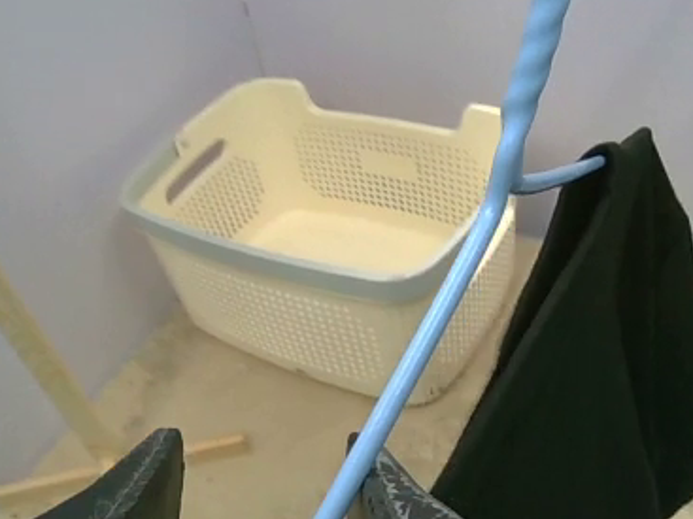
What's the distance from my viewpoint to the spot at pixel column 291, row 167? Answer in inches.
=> 37.7 inches
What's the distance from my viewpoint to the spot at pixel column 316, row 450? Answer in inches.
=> 28.3 inches
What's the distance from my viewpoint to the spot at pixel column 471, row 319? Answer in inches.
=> 28.4 inches
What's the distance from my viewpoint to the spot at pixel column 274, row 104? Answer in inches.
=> 35.4 inches
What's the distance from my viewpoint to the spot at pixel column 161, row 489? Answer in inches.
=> 4.5 inches
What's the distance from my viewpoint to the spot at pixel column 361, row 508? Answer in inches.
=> 4.3 inches
